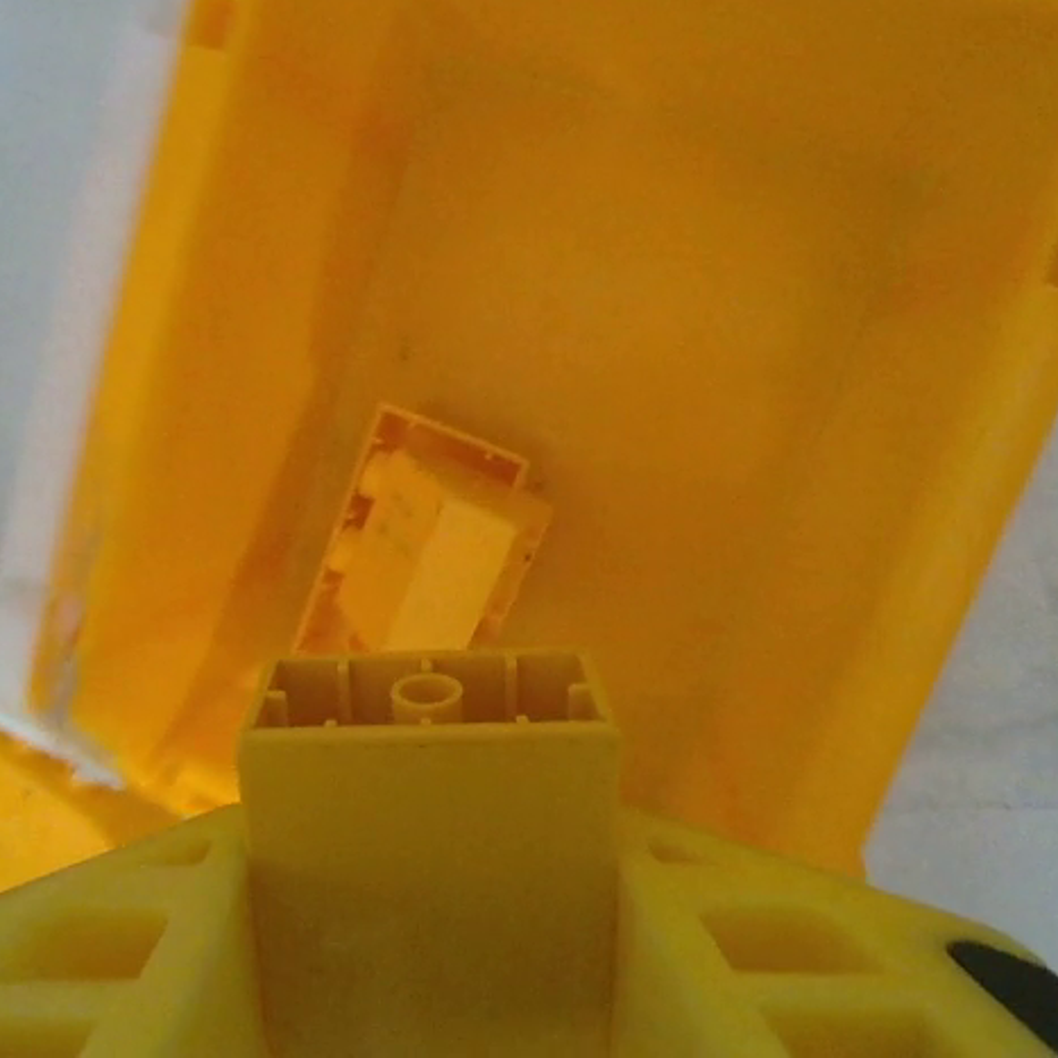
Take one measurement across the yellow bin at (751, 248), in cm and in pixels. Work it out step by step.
Physical span ≈ 12.1 cm
Edge pixels: (111, 343), (1050, 426)
Apparent span = √((1050 − 111)² + (426 − 343)²) = 943 px
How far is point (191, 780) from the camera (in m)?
0.17
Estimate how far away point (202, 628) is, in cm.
17.3
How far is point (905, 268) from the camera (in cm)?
16.4
